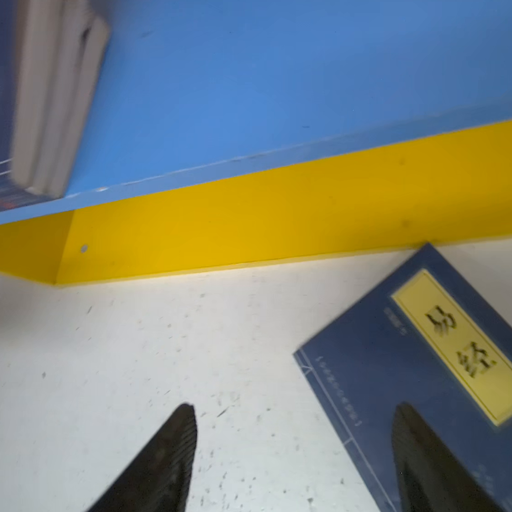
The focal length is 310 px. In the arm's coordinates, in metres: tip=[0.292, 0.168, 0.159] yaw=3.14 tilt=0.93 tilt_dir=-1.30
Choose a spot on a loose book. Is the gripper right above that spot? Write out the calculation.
Loose book: pixel (474, 376)
Spot straight below the gripper: (359, 400)
Error right in the image ~ 0.073 m
Error up in the image ~ 0.013 m
Image right, in the arm's axes = (cos(yaw), sin(yaw)) = (cos(3.14), sin(3.14)) = (-1.000, 0.002)
Image up, in the arm's axes = (-sin(yaw), cos(yaw)) = (-0.002, -1.000)
Move = error right * image right + error up * image up = 0.073 * (-1.000, 0.002) + 0.013 * (-0.002, -1.000) = (-0.073, -0.013) m
New position = tip + move = (0.292, 0.168) + (-0.073, -0.013) = (0.219, 0.155) m
Length of the move = sqrt((-0.073)**2 + (-0.013)**2) = 0.074 m
Lined up (within 0.02 m)? 0.074 >= 0.02, so no
